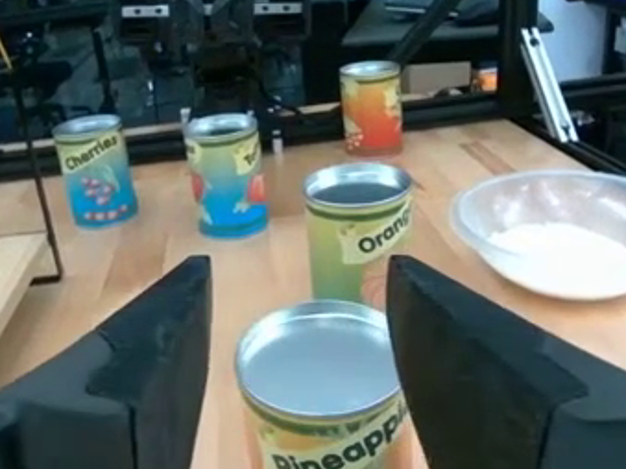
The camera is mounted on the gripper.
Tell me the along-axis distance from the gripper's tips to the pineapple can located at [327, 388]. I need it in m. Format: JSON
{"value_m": 0.07}
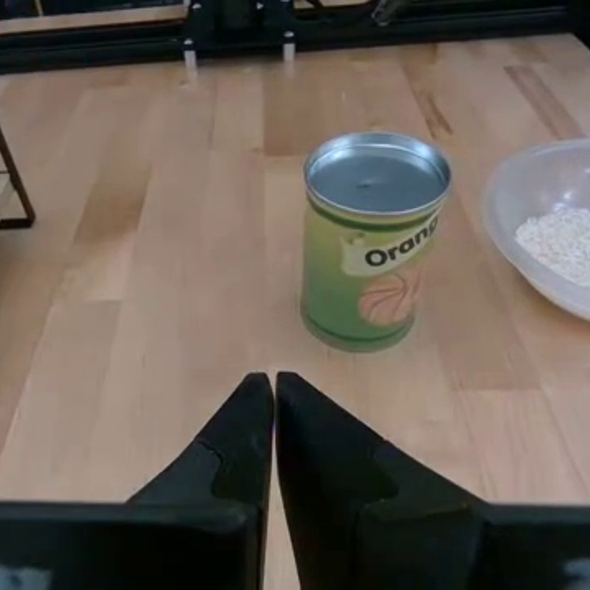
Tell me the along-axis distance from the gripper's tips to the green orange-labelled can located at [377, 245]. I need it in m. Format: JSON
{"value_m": 0.14}
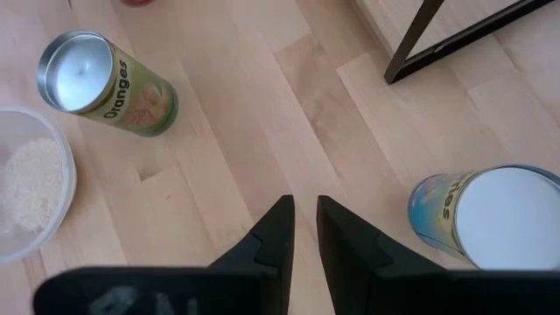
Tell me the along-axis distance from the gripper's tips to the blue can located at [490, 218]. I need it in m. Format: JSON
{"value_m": 0.04}
